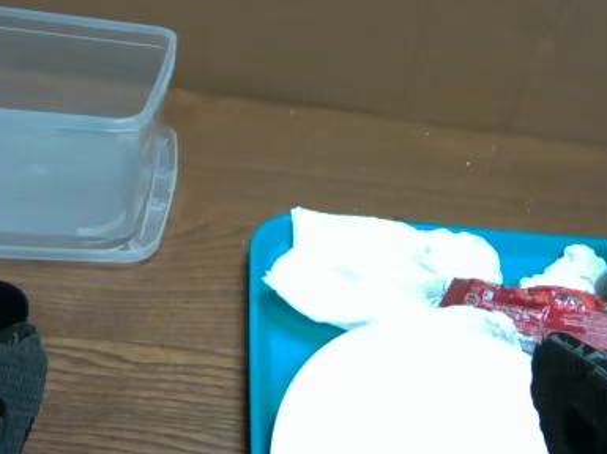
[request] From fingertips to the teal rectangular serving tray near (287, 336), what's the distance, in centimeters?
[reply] about 22.0 cm
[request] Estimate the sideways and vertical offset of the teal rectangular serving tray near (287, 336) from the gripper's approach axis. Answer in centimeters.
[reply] 0.2 cm to the left; 15.1 cm down
